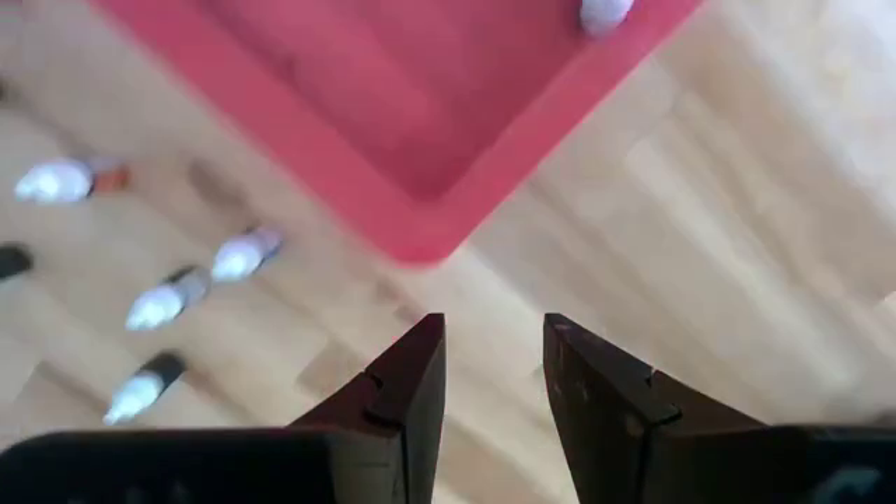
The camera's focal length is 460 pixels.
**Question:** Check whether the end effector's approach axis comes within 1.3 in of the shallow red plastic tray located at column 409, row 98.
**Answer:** No.

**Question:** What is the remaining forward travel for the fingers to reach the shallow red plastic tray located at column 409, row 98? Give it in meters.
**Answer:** 0.137 m along the approach axis.

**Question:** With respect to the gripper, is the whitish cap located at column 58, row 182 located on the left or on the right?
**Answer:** Hmm, left.

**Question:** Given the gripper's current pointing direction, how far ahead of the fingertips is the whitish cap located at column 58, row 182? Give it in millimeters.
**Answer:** The whitish cap located at column 58, row 182: 99 mm.

